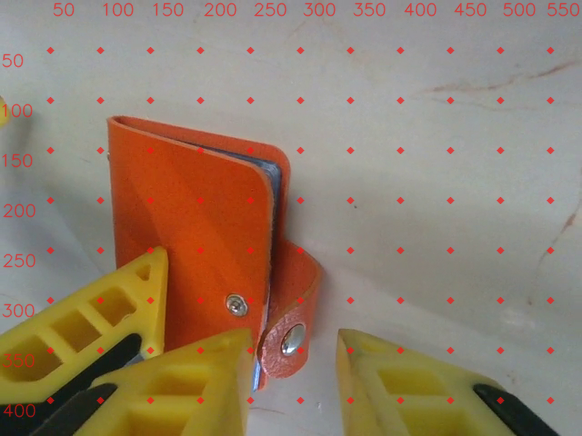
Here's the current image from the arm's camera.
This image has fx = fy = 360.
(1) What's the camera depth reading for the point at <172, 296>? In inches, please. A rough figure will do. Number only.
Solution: 5
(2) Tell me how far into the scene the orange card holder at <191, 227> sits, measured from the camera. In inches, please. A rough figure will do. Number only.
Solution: 5
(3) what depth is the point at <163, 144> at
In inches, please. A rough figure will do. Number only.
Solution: 4
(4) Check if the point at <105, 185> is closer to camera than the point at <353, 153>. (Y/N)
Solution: N
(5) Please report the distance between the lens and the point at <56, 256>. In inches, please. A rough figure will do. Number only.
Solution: 7
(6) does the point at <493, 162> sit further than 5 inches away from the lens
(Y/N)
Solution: N
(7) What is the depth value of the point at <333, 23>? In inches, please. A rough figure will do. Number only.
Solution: 4
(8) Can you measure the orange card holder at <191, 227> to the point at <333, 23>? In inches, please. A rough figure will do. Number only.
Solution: 3
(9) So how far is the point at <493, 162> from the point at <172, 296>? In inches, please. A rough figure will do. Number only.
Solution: 4
